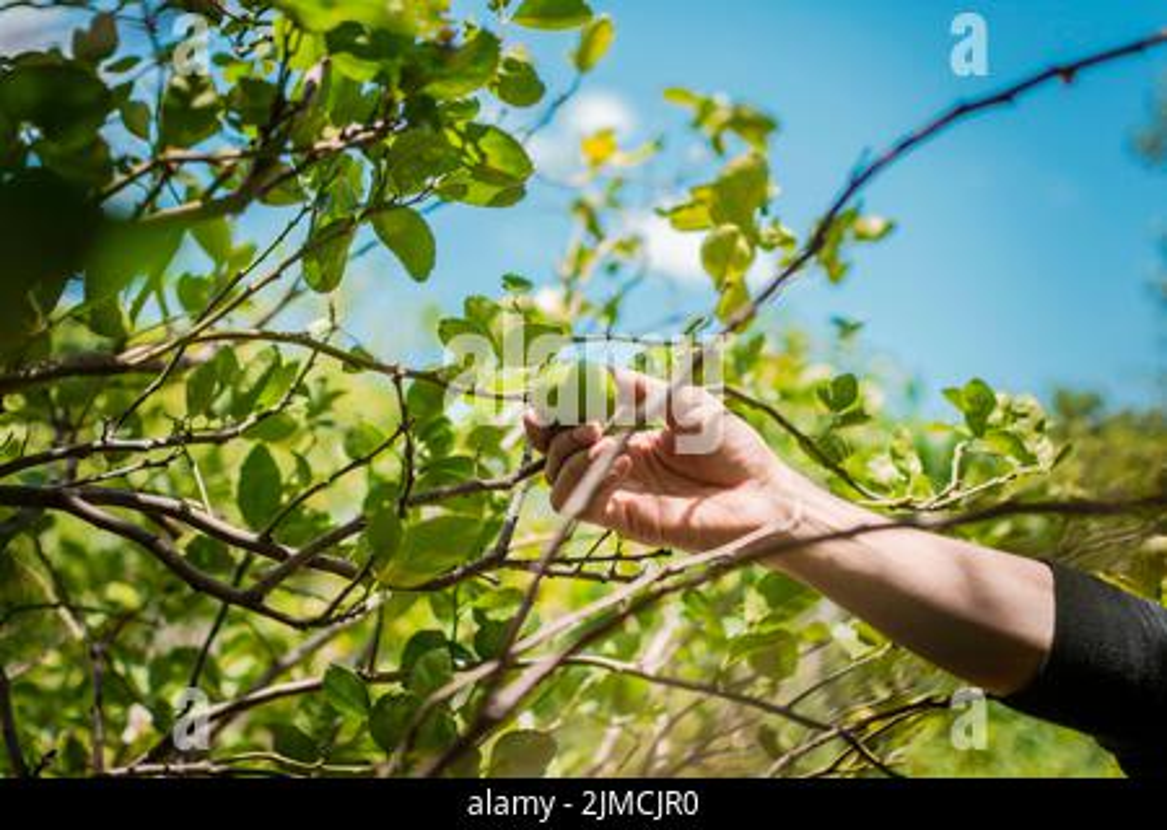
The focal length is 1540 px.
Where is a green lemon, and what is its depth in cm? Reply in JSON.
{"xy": [574, 392], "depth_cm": 94.1}
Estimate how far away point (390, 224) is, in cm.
93.3
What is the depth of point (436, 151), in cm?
90.7
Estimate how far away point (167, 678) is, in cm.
137.0
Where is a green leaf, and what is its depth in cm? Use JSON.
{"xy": [434, 548], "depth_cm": 86.2}
